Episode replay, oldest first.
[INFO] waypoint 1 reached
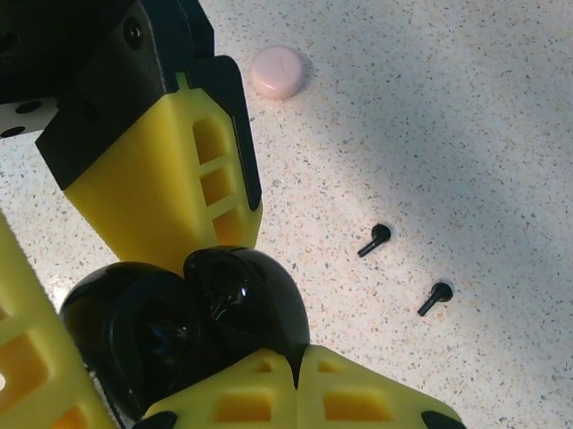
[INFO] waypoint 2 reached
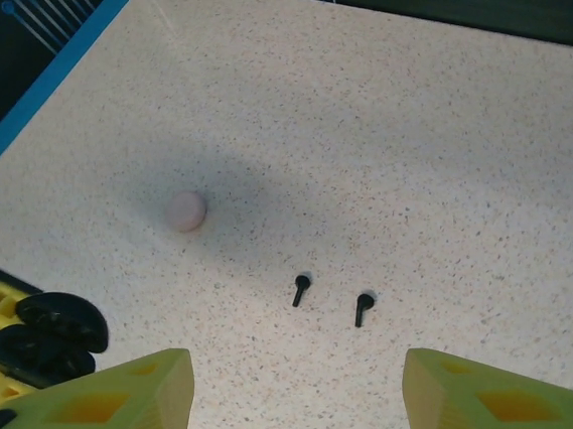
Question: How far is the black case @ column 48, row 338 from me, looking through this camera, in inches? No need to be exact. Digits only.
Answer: 8

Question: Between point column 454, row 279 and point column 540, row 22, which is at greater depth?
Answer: point column 540, row 22

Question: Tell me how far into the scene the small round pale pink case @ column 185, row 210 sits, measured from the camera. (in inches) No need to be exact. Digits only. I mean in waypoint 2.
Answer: 18

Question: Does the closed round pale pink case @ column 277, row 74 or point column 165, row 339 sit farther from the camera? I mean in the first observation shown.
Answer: closed round pale pink case @ column 277, row 74

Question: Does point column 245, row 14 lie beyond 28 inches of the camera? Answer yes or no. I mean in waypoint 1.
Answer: no

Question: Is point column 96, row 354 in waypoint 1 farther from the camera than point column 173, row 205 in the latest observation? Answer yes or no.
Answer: no

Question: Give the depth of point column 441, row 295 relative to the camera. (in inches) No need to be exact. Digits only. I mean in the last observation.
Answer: 14

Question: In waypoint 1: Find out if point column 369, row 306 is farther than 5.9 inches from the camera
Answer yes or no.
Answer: yes

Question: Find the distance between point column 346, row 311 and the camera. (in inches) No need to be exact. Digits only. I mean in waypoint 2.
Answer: 15

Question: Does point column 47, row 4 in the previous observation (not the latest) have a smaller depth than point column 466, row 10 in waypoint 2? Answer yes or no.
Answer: yes

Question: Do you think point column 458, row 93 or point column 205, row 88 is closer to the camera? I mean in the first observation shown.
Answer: point column 205, row 88

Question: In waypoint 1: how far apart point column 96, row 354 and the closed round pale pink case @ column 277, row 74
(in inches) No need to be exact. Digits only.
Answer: 12

